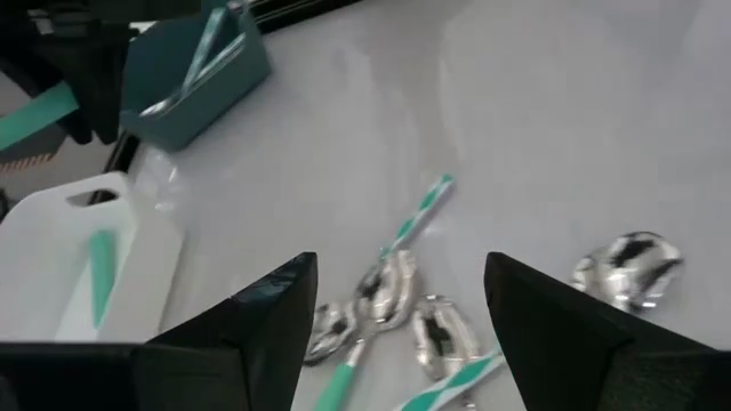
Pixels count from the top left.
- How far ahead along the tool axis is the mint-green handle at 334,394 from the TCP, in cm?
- 8.4cm
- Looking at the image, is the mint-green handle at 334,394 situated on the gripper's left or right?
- left
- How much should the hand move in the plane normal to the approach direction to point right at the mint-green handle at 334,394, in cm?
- left: 3.2cm; down: 13.6cm
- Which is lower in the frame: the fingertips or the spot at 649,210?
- the fingertips
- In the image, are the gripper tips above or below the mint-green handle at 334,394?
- above
